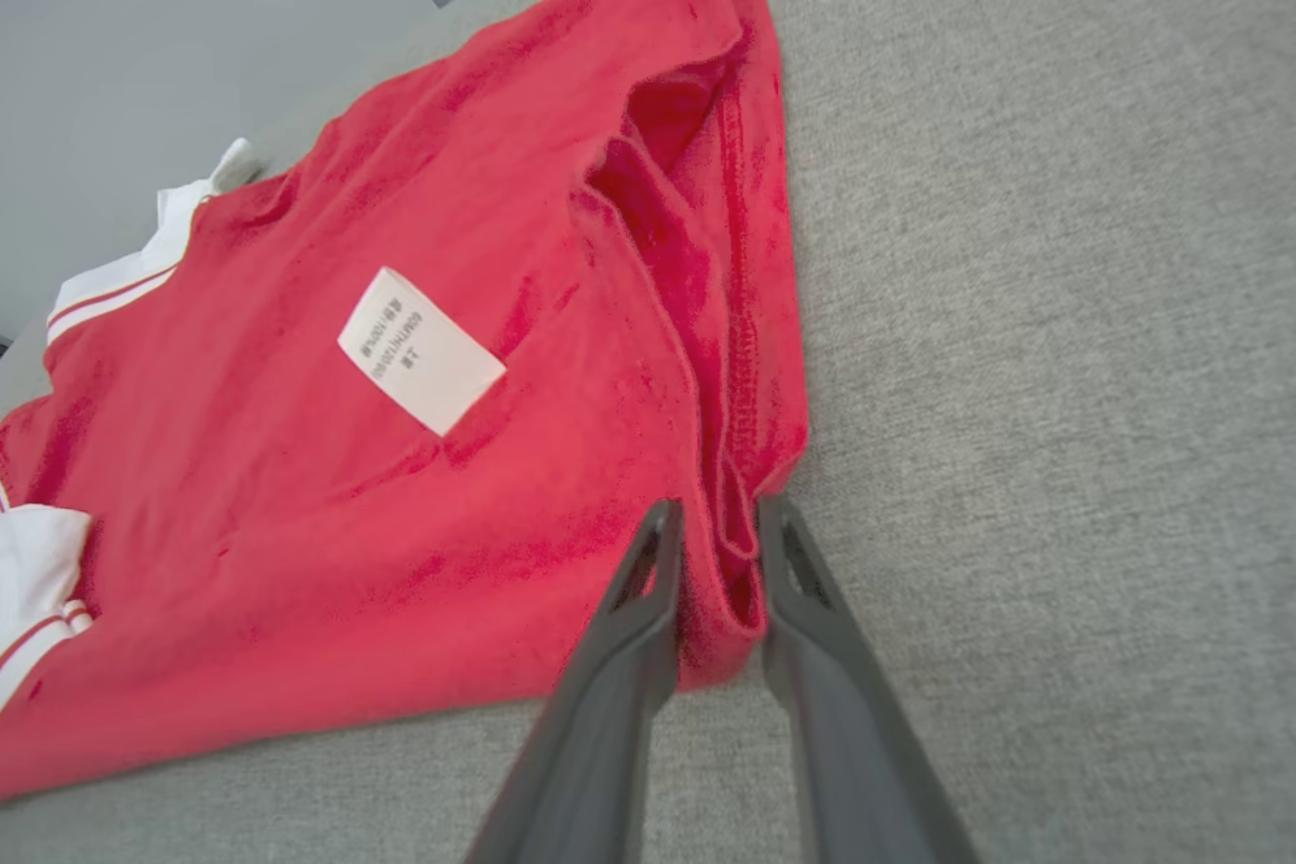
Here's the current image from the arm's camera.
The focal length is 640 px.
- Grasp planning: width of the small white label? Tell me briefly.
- About 2.3 centimeters, judging by the image.
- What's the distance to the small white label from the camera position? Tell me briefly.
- Roughly 14.4 centimeters.
